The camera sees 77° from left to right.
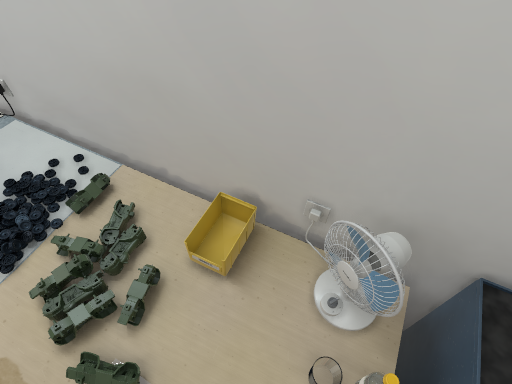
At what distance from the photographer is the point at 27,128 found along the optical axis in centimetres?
150.0

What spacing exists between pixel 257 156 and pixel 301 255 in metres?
0.396

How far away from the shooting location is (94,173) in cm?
134.6

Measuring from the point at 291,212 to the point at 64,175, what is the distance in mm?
954

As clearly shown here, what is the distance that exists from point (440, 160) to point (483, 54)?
0.253 meters

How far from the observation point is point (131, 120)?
119.8cm

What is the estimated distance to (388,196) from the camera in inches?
35.57

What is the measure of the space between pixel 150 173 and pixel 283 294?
0.792 metres

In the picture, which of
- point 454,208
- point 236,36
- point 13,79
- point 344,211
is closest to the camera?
point 236,36

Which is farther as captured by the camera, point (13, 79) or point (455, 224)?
point (13, 79)

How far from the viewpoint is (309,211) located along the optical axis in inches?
43.15

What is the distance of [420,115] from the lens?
0.698 metres

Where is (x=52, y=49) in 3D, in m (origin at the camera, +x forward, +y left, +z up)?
(1.105, 0.704, 0.493)

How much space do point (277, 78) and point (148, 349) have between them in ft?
2.760

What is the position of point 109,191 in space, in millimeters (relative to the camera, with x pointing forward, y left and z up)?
(1290, 592, 2)

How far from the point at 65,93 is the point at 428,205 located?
1356 millimetres

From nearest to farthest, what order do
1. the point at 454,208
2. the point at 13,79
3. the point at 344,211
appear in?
the point at 454,208 < the point at 344,211 < the point at 13,79

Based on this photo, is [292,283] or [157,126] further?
[157,126]

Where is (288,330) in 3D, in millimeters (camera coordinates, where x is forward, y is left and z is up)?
(986, -100, -427)

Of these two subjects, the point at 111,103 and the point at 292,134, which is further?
the point at 111,103

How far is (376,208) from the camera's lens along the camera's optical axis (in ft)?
3.143

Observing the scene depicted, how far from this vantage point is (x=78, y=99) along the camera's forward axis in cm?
125.6

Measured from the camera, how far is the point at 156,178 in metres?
1.432
